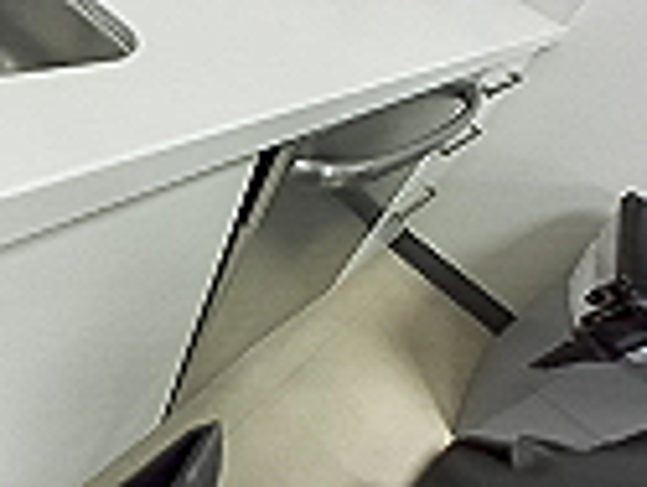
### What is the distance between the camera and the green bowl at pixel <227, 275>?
not in view

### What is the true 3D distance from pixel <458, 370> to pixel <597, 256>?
58.2cm

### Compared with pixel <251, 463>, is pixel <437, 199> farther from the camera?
yes

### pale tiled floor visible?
yes

